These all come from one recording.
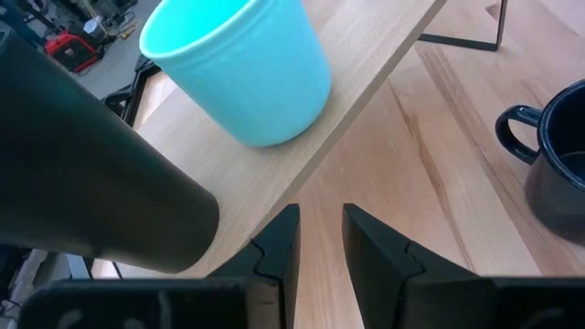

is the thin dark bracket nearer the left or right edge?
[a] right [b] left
a
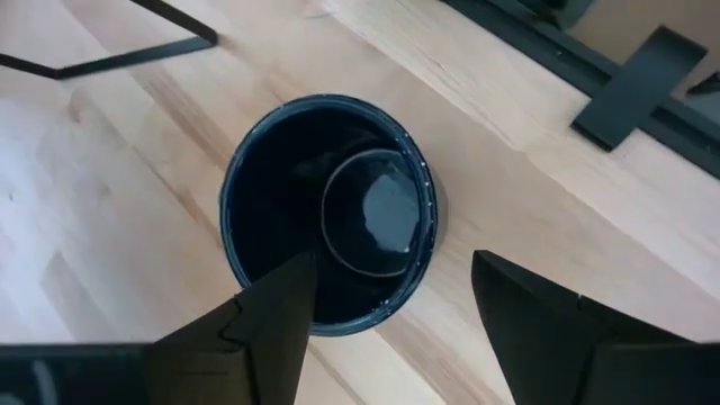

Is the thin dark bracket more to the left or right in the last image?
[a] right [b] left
b
